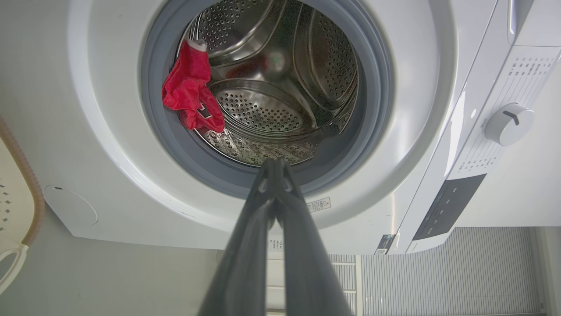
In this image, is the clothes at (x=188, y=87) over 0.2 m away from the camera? Yes.
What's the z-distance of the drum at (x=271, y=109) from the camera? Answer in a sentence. I'd say 0.732 m.
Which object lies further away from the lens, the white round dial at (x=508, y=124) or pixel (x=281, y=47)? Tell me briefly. Pixel (x=281, y=47).
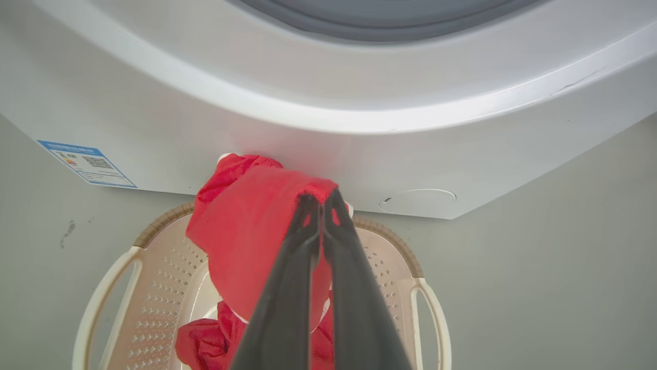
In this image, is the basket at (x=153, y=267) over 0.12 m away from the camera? Yes.
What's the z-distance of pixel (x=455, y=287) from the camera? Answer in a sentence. I'd say 0.447 m.
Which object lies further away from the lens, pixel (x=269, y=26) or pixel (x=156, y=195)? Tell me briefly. Pixel (x=156, y=195).
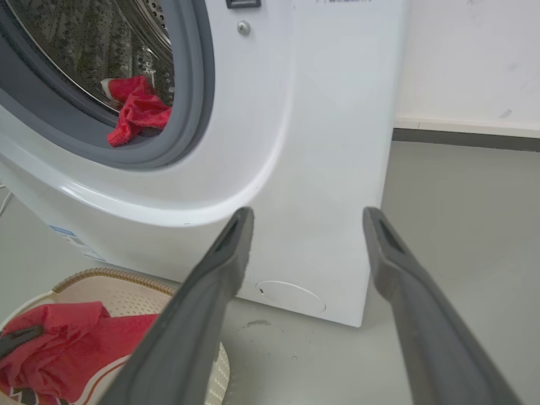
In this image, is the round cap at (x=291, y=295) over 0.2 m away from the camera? Yes.
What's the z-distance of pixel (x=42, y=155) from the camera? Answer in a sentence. I'd say 0.419 m.
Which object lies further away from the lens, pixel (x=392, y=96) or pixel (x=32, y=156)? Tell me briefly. Pixel (x=32, y=156).
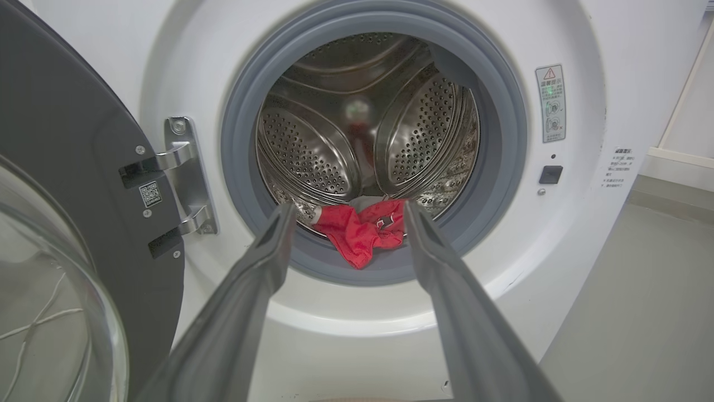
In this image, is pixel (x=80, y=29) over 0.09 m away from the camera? Yes.
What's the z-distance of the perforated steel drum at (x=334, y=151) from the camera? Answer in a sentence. I'd say 0.708 m.
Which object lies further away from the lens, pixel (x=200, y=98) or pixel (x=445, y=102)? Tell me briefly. Pixel (x=445, y=102).
